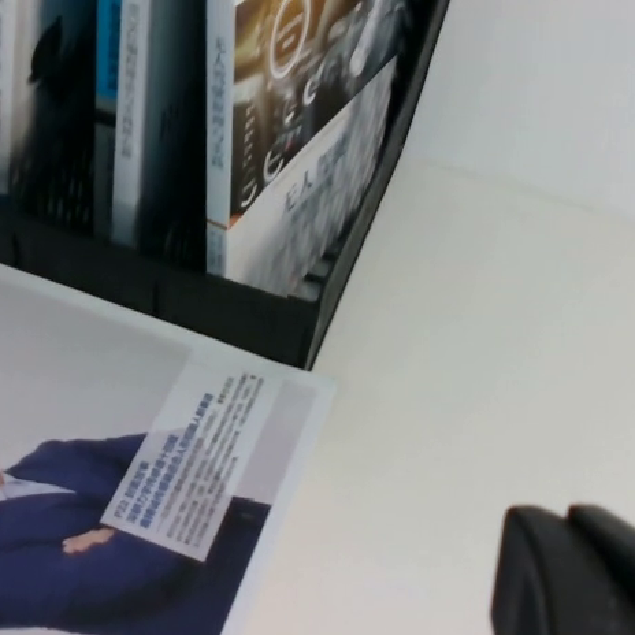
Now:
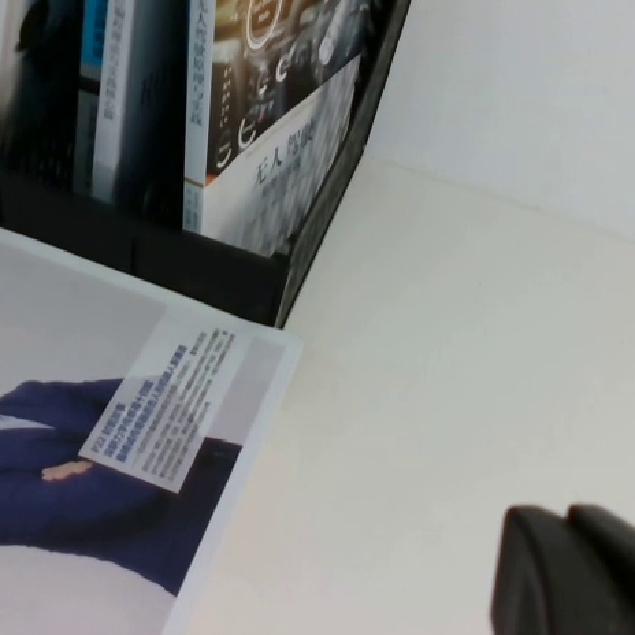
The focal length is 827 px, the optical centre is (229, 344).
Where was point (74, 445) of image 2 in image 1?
[96, 511]
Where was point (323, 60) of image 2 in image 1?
[355, 72]
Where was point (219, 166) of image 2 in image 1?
[244, 205]
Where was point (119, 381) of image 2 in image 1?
[143, 436]
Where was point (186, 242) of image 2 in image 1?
[211, 285]
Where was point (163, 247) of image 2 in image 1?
[186, 289]
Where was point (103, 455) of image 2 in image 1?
[126, 520]
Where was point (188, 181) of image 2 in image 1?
[211, 223]
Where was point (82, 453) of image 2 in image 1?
[104, 520]
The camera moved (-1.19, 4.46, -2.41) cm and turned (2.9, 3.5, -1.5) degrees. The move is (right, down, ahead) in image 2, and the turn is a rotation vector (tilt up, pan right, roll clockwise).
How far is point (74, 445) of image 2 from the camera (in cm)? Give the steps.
Same point in image 1: (96, 511)
Lens distortion: small
Corrected for the turn = (96, 511) rotated by (-2.9, -3.5, 1.5) degrees = (37, 553)
Disparity in y = 553 - 445 = 108 px
Pixels from centre = 553 - 344 = 209 px
Depth = (focal length · move down - pixels from centre · move ahead) / disparity = (827 · 4.46 - 209 · (-2.41)) / 108 = (3688.42 - (-503.69)) / 108 = 4192.11 / 108 = 38.8 cm
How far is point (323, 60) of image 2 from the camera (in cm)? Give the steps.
Same point in image 1: (355, 72)
Lens distortion: small
Corrected for the turn = (355, 72) rotated by (-2.9, -3.5, 1.5) degrees = (309, 122)
Disparity in y = 122 - 60 = 62 px
Pixels from centre = 122 - 344 = -222 px
Depth = (focal length · move down - pixels from centre · move ahead) / disparity = (827 · 4.46 - (-222) · (-2.41)) / 62 = (3688.42 - 535.02) / 62 = 3153.4 / 62 = 50.9 cm
